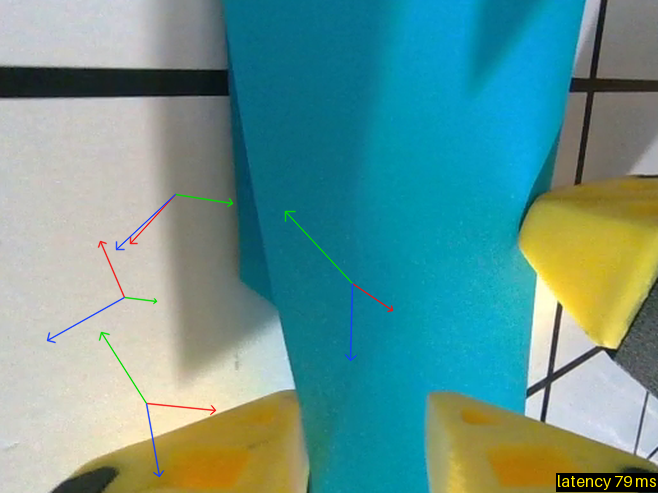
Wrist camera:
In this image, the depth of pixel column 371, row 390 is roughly 5 inches.
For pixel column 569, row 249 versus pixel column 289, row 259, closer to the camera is pixel column 289, row 259.
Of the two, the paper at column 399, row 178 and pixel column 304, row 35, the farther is the paper at column 399, row 178.
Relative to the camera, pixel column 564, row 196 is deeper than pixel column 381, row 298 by 1 inch.
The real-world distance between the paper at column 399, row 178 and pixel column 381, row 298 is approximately 1 inch.
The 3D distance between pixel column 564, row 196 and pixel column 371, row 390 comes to 3 inches.
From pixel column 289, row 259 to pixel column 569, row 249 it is 3 inches.
